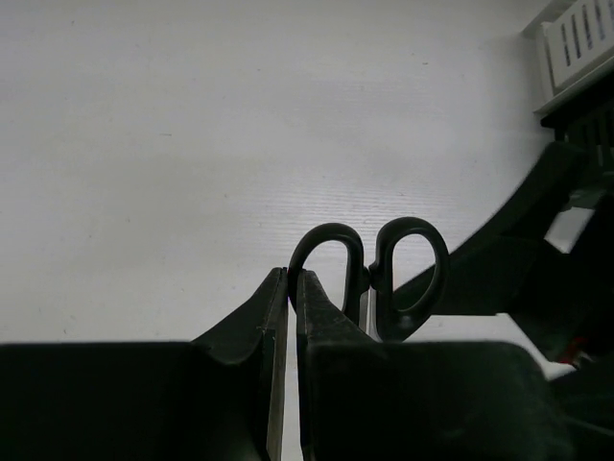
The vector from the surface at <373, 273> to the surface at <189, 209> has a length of 9 inches.
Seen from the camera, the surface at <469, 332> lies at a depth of 14 inches.
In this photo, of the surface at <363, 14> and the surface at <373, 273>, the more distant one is the surface at <363, 14>.
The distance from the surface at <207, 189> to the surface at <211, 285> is 3 inches.
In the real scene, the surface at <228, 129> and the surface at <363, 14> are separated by 8 inches, point to point.
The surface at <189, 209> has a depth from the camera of 13 inches.
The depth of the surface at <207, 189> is 14 inches.
